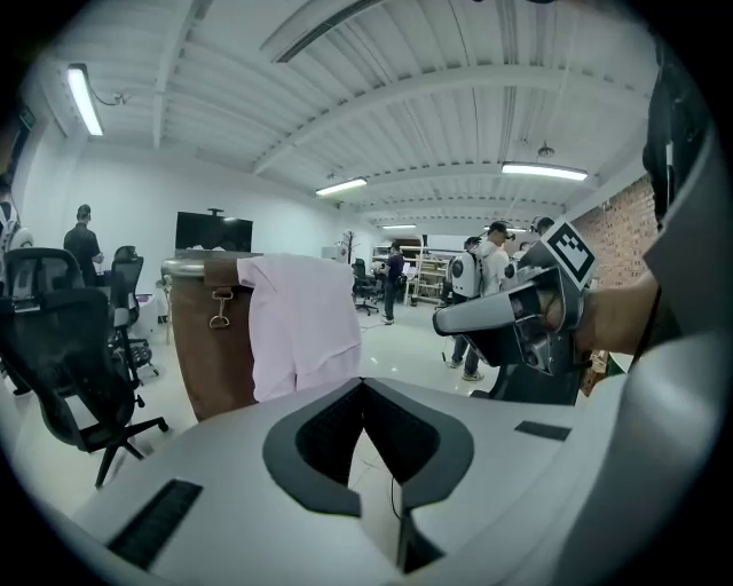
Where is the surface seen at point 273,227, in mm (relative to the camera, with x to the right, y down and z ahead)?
(-1893, -1338, 3366)

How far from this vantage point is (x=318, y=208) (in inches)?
168.03

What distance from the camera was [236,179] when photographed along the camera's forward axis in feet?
8.179

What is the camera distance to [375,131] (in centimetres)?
190.7

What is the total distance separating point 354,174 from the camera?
129.04 inches

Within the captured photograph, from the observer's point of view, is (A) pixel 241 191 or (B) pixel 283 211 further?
(B) pixel 283 211

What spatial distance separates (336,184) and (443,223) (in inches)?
140.04

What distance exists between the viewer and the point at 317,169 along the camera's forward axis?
3.059 meters

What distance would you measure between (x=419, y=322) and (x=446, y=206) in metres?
3.110

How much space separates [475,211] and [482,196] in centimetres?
87.7

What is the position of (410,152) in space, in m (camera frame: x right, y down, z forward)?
(0.796, -2.236, 2.344)

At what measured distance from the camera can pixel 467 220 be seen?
4.642 m

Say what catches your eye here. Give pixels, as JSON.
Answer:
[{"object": "garment", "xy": [300, 322]}, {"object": "cart", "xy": [207, 345]}]

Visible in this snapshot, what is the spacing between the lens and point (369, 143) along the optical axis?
2.213 m

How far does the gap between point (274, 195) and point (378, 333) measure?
351.5 cm

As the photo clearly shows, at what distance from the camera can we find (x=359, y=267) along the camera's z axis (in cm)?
405.1

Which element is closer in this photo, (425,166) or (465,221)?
(425,166)

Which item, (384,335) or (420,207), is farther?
(420,207)
